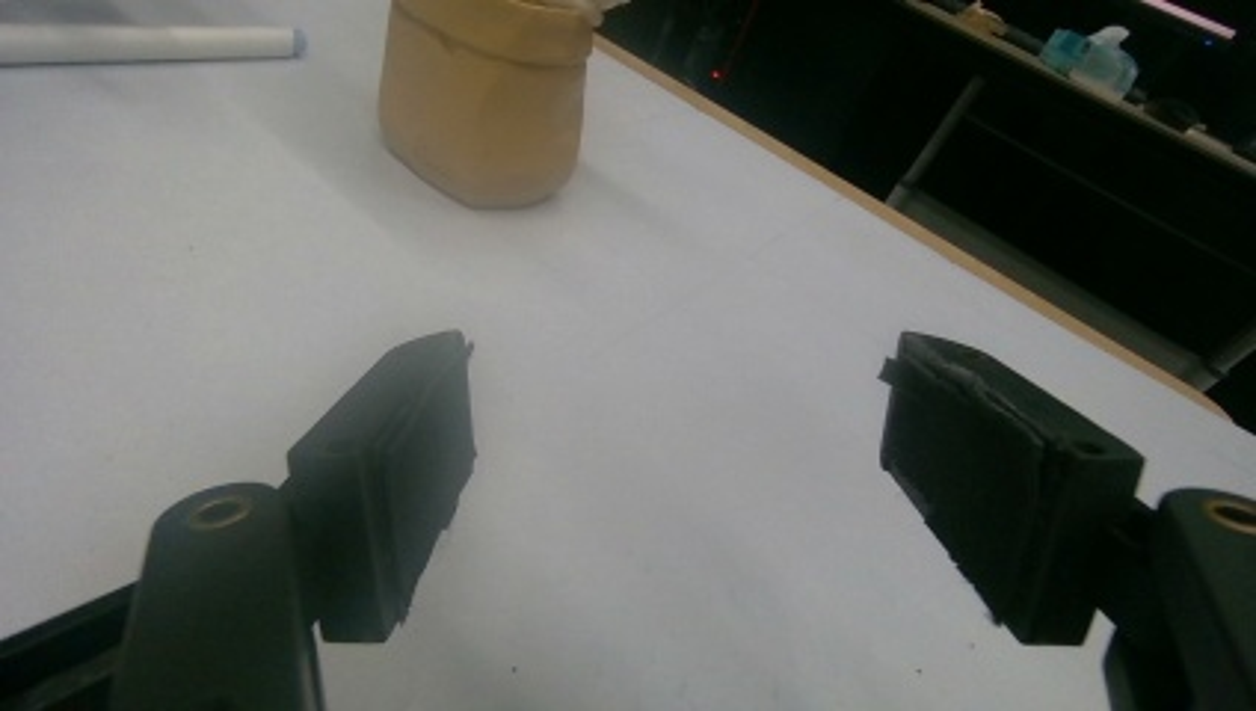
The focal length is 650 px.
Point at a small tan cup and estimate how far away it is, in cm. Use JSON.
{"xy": [481, 84], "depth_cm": 22.6}
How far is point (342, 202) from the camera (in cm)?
23.0
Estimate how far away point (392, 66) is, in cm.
24.3
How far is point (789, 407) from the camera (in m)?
0.230
